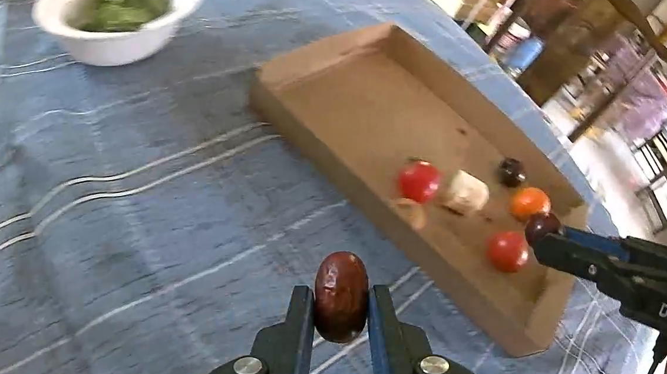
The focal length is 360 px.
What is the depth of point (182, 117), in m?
0.252
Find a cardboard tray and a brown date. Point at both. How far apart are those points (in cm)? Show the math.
Cardboard tray: pixel (528, 336), depth ≈ 21.7 cm
Brown date: pixel (340, 304), depth ≈ 11.3 cm
Difference in the image plane ≈ 14.5 cm
Depth difference = 21.7 - 11.3 = 10.4 cm
Distance = √(difference in the image plane² + depth difference²) = √(14.5² + 10.4²) = 17.8 cm
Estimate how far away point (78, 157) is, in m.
0.200
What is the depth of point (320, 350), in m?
0.203
